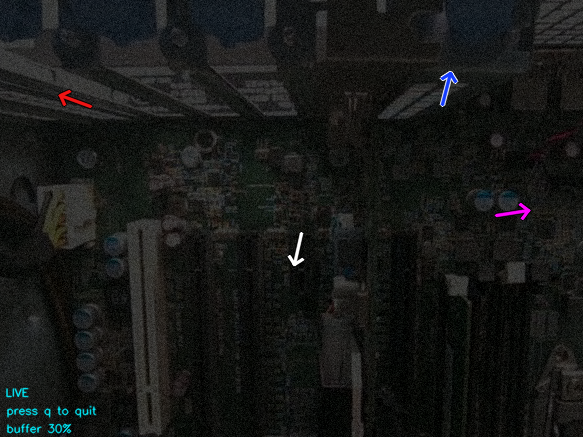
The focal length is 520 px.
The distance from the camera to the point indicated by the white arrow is 0.209 metres.
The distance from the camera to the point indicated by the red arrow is 0.139 metres.
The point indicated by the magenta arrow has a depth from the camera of 0.204 metres.
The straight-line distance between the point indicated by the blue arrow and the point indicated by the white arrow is 0.123 metres.
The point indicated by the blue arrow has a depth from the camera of 0.099 metres.
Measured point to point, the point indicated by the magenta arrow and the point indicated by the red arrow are 0.171 metres apart.
